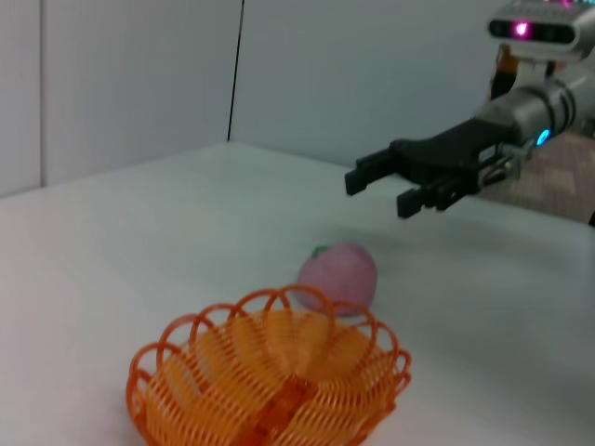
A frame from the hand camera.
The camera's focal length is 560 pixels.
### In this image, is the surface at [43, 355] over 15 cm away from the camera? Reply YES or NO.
YES

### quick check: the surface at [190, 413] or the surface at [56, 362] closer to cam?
surface at [190, 413]

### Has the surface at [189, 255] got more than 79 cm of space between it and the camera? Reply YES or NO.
NO

